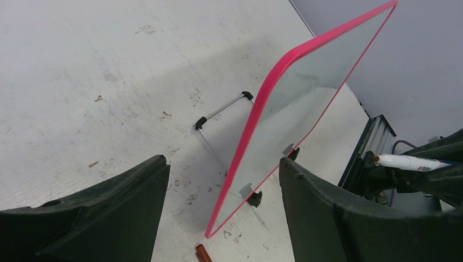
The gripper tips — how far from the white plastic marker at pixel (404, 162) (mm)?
Roughly 128 millimeters.
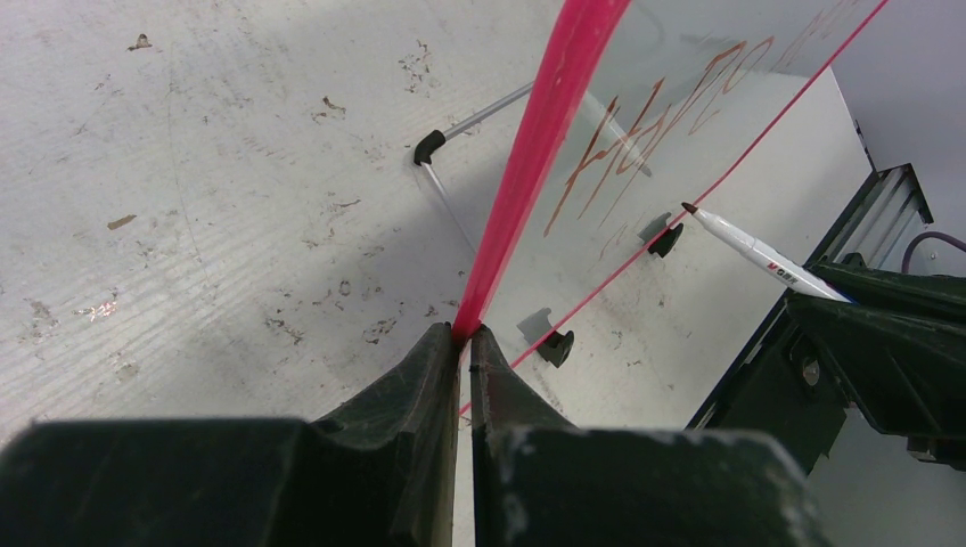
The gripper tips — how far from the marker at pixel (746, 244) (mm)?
Roughly 143 millimeters.
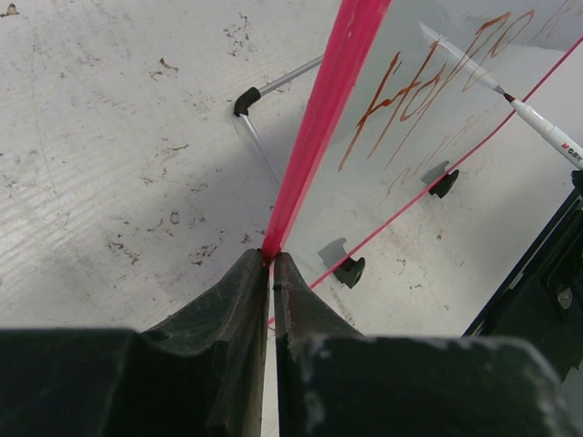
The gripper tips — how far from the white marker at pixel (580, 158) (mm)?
Roughly 223 millimeters.
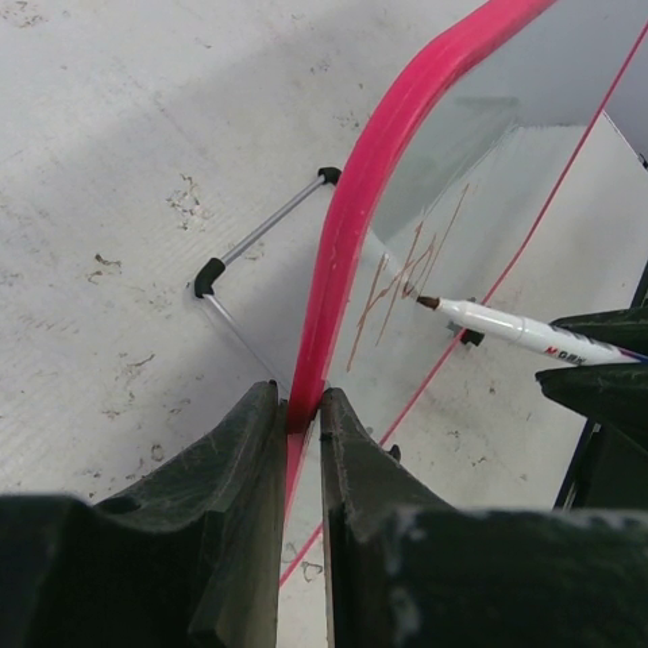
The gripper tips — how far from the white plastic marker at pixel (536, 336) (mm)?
Roughly 84 millimeters.
